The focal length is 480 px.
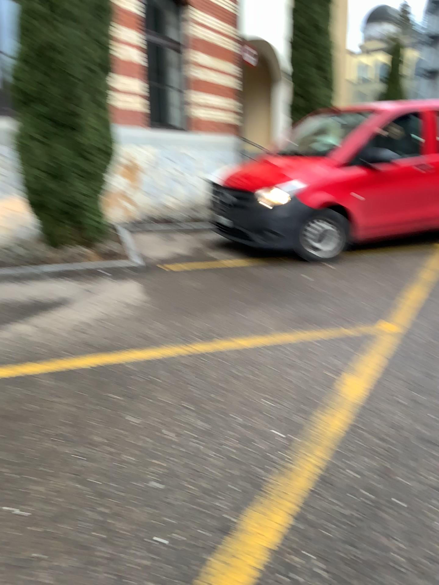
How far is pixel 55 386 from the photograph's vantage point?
2.82 meters

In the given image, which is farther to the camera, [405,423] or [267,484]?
[405,423]

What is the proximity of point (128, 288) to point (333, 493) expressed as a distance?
3209 millimetres

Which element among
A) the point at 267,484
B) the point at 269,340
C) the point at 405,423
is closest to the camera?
the point at 267,484

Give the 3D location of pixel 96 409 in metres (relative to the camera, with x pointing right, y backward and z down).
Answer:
(-0.65, -2.58, 0.66)

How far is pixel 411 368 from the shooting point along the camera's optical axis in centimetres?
322

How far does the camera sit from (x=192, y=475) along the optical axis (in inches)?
81.3

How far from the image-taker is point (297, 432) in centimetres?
238

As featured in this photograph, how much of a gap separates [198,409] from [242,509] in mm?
774

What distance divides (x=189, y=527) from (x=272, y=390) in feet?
3.66

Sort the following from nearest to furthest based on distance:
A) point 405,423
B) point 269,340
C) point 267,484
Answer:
point 267,484 → point 405,423 → point 269,340

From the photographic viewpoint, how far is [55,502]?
193 cm

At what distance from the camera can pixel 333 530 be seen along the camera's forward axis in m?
1.74

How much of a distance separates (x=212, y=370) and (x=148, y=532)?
4.31 feet

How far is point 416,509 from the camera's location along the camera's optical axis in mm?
1912

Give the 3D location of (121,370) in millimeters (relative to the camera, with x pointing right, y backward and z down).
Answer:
(-601, -2984, 519)

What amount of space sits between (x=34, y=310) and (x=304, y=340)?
7.12ft

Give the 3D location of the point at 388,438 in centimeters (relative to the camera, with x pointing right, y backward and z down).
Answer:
(83, -236, 75)

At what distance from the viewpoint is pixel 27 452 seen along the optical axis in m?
2.24

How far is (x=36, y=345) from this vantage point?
3.54 metres

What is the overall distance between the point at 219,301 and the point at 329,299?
38.8 inches

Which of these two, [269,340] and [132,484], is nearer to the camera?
[132,484]
